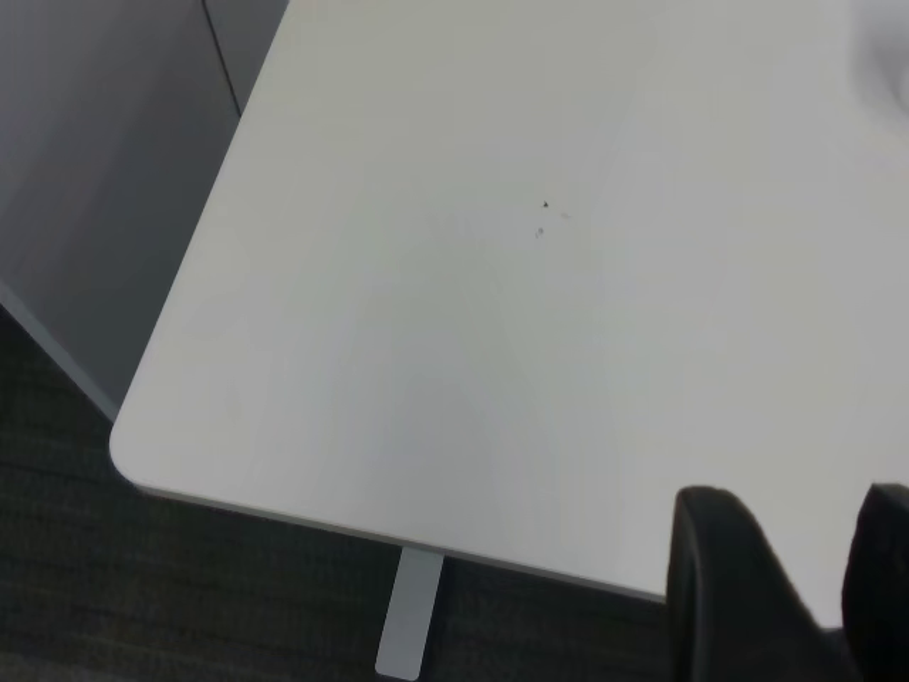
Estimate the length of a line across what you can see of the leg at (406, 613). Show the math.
Physical span ≈ 6.9 cm
Edges: (388, 610), (431, 619)
Span in the image = √((431 - 388)² + (619 - 610)²) = 44 px
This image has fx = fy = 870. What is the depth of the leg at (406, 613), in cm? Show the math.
Depth = focal length · physical span / span in the image = 870 · 6.9 / 44 = 136.4 cm
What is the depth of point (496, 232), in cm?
56.5
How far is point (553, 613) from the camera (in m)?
1.382
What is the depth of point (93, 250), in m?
0.897
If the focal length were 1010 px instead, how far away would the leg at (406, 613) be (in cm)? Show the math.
Depth = focal length · physical span / span in the image = 1010 · 6.9 / 44 = 158.4 cm
